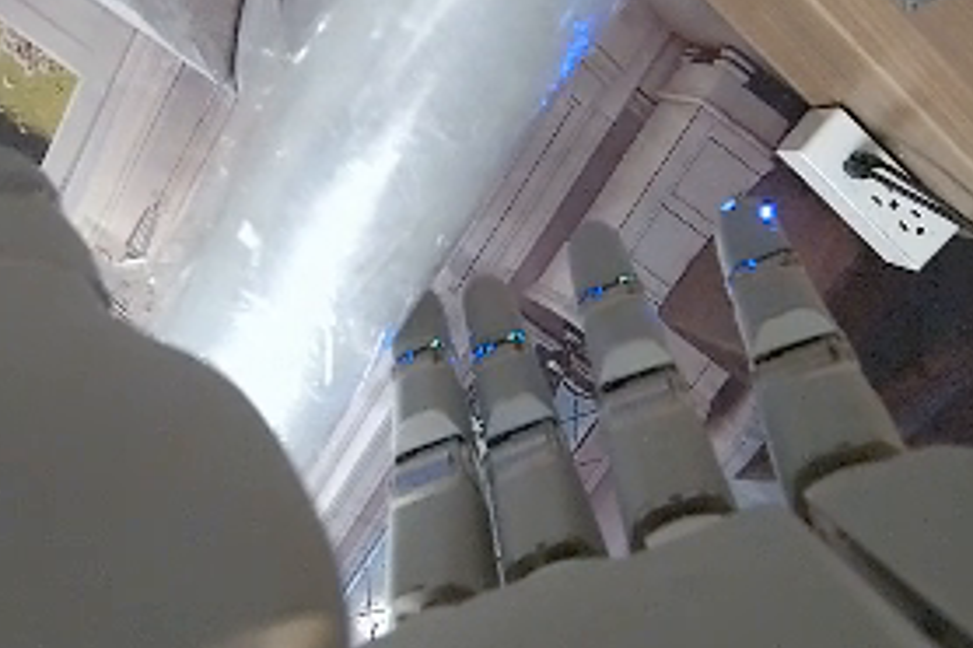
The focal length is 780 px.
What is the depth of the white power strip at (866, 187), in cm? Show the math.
True span ≈ 14.8 cm
Edges: (801, 122), (932, 253)
Span in pixels = sqrt((932 - 801)^2 + (253 - 122)^2) = 185 px
Distance = focal length * true span / span in pixels = 780 * 14.8 / 185 = 62.4 cm
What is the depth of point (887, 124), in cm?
59.1
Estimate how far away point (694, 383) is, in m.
0.769
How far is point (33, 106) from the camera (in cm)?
74.0
